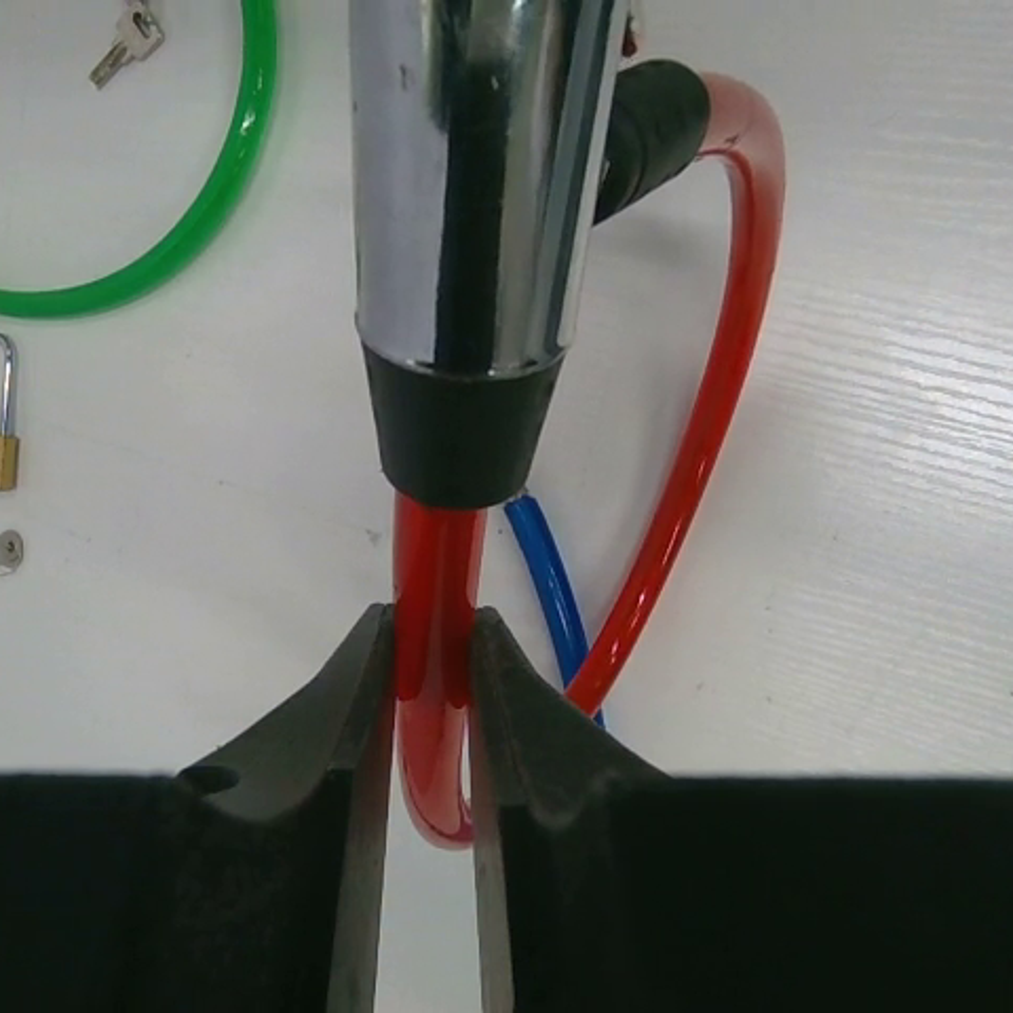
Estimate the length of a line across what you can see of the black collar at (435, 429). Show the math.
True size ≈ 2.0 cm
Opposite edges: (375, 426), (540, 436)
Size in the image = √((540 - 375)² + (436 - 426)²) = 165 px
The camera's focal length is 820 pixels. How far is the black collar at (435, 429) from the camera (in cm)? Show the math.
Distance from the camera = focal length · true size / size in the image = 820 · 2.0 / 165 = 9.9 cm
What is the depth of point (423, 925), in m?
0.338
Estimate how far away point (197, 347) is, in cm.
34.6
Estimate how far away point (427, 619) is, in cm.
12.5
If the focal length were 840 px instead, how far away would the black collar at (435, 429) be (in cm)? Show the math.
Distance from the camera = focal length · true size / size in the image = 840 · 2.0 / 165 = 10.2 cm
